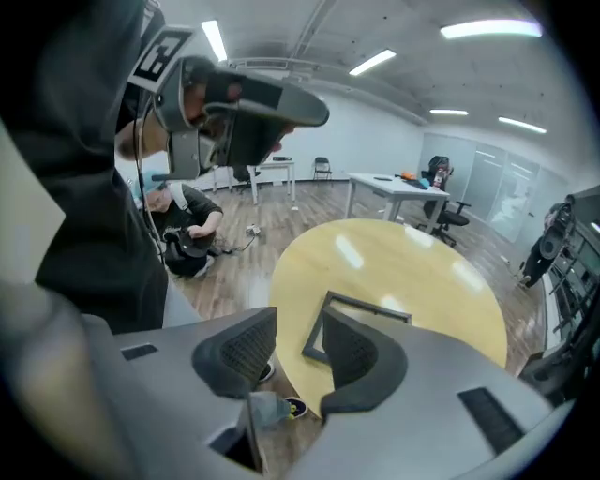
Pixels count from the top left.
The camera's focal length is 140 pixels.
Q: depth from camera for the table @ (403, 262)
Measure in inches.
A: Approximately 12.4 in
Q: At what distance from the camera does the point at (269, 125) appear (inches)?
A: Approximately 4.7 in
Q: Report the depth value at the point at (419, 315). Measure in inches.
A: Approximately 7.7 in
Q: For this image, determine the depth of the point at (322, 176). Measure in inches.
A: Approximately 170.6 in
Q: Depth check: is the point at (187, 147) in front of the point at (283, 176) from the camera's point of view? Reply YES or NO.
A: YES
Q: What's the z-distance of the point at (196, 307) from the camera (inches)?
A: Approximately 35.5 in
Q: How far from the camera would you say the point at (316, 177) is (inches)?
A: Approximately 169.8 in
